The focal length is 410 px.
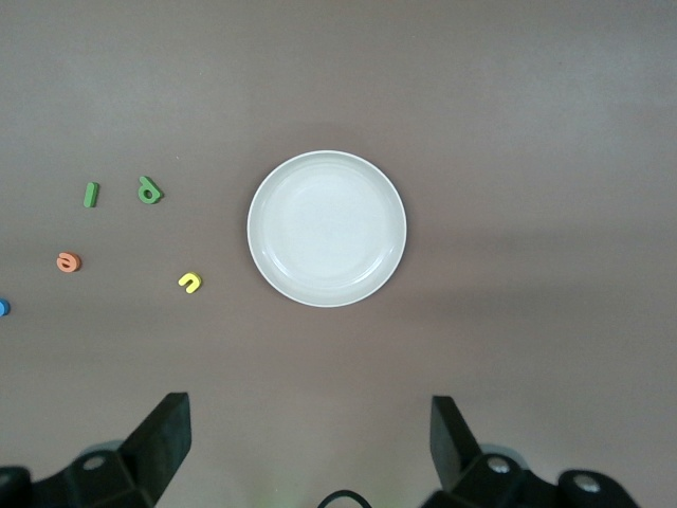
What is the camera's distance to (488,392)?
597 millimetres

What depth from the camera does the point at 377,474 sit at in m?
0.632

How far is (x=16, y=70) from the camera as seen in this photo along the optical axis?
48.1cm

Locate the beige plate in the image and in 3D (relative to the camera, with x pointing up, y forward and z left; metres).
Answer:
[328,228], at (0.036, 0.530, 0.016)

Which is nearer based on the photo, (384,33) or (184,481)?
(384,33)

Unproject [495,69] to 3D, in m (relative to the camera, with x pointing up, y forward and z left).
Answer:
(0.225, 0.490, -0.186)

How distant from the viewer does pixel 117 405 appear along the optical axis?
0.594m

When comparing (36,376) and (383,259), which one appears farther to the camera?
(36,376)

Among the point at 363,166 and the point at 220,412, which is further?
the point at 220,412

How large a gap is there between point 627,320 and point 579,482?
1.944ft

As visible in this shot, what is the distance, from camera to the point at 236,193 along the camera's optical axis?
521 mm

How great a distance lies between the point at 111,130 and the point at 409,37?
37.8 centimetres

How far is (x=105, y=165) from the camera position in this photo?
0.509 meters

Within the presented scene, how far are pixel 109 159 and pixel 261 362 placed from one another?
1.090 ft

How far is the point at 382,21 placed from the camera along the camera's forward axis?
0.475 meters

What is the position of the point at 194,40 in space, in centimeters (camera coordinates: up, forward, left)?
(25.2, 47.6, 17.2)

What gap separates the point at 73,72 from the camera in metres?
0.482

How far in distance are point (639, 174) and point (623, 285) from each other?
15.1 cm
